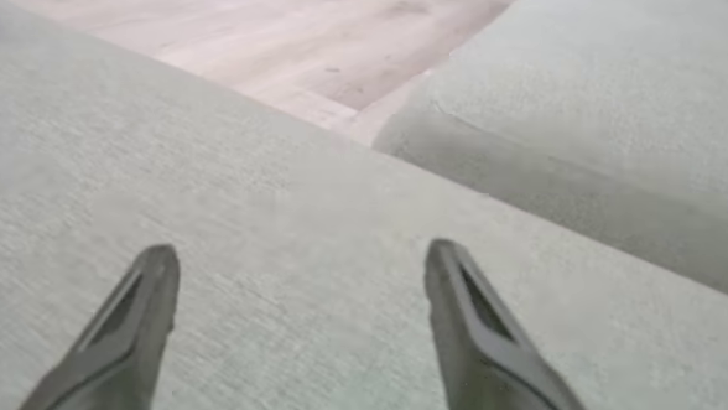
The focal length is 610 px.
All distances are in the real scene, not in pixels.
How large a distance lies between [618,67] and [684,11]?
0.931 ft

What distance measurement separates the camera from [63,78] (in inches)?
11.25

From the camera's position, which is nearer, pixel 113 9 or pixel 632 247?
pixel 632 247

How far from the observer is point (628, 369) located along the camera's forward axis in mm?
194

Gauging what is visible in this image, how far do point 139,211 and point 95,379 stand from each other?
0.442 feet

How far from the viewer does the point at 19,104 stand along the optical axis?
249 mm

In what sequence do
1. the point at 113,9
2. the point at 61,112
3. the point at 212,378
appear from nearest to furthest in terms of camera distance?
1. the point at 212,378
2. the point at 61,112
3. the point at 113,9

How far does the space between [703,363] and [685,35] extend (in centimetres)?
54.4

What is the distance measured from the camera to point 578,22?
643 millimetres

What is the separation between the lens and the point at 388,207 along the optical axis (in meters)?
0.251

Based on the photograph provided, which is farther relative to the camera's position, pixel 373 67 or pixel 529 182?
pixel 373 67

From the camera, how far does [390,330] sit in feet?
0.594

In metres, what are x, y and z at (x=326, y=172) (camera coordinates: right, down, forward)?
(-0.017, -0.014, 0.264)

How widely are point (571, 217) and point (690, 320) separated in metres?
0.208

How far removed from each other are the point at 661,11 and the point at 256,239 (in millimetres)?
683

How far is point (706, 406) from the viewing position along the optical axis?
7.40 inches

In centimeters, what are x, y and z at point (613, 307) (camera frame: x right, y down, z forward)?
(8.7, 3.6, 22.4)

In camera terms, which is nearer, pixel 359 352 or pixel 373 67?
pixel 359 352

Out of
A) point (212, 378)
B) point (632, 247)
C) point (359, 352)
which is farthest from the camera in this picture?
point (632, 247)

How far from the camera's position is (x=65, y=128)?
0.241 metres

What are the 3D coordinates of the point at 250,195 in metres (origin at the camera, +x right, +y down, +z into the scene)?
(-0.043, -0.004, 0.228)

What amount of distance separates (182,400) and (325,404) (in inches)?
1.37

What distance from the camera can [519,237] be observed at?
0.837 feet
